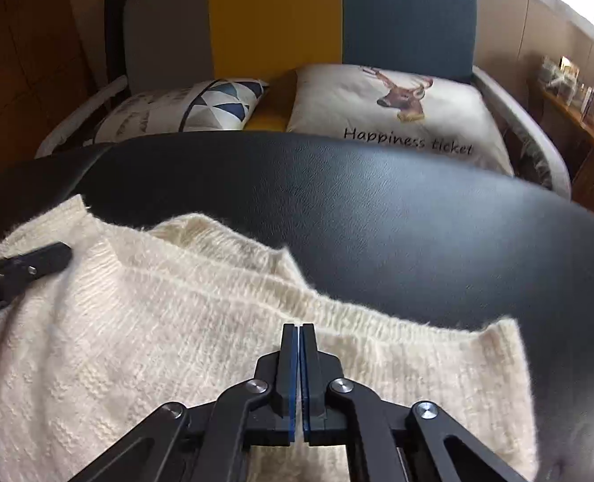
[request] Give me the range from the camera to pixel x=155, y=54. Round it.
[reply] Roughly 66 centimetres from the viewpoint.
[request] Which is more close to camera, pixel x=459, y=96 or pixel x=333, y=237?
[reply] Pixel x=333, y=237, I think.
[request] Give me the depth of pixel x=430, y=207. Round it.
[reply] Depth: 22 centimetres.
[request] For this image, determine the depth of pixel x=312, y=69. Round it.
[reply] The depth is 59 centimetres.
